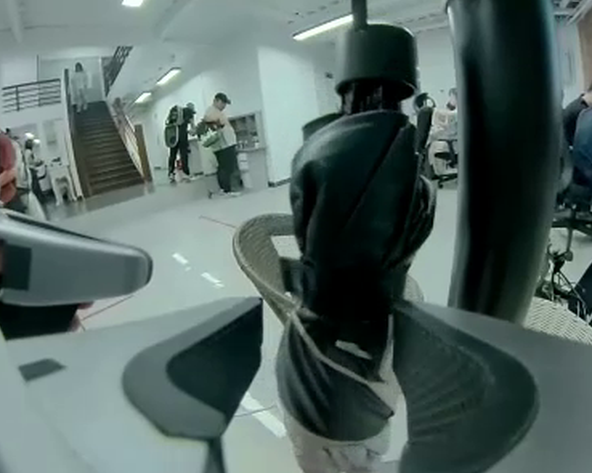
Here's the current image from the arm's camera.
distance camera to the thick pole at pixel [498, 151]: 0.08 m
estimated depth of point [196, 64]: 4.05 m
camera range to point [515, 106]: 0.06 m
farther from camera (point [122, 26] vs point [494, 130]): point [122, 26]
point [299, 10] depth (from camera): 2.81 m
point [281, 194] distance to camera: 3.59 m
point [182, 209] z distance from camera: 3.65 m
